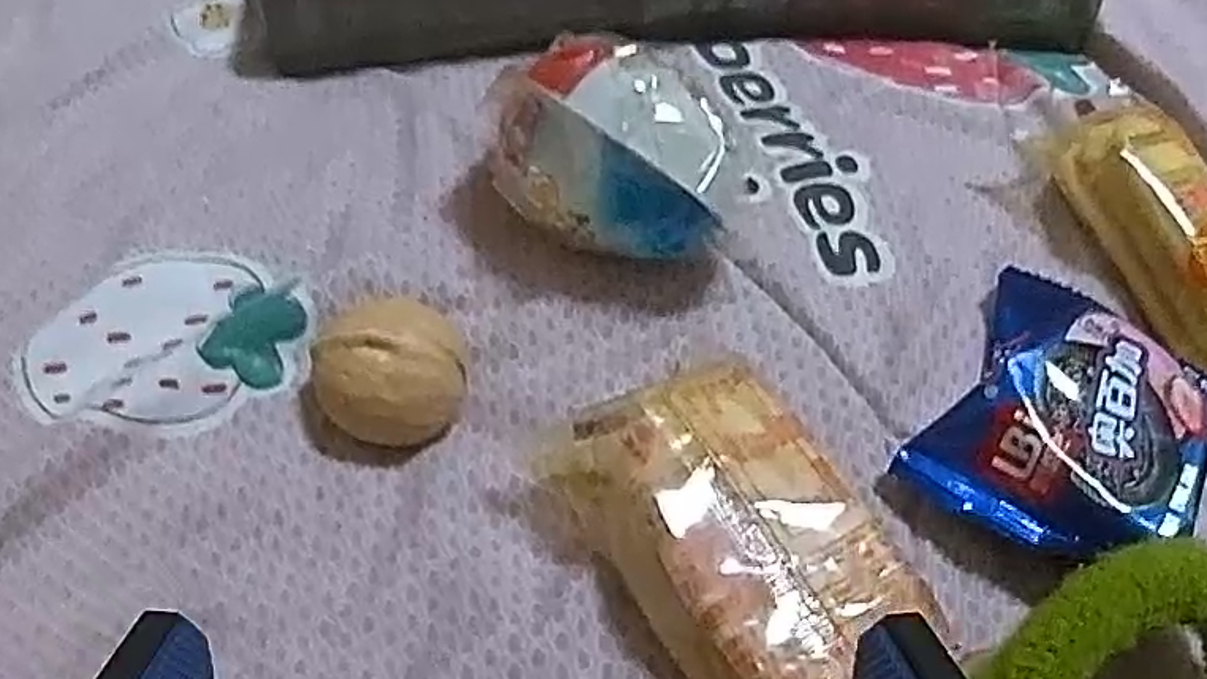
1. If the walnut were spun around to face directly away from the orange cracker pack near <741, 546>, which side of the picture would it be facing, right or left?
left
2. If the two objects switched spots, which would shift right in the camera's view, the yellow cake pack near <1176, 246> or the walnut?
the walnut
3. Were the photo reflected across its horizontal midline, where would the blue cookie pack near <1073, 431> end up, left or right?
right
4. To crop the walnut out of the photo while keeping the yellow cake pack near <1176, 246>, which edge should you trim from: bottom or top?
bottom
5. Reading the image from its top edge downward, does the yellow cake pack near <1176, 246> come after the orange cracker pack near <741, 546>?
no
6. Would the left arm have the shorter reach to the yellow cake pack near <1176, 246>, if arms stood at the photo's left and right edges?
no
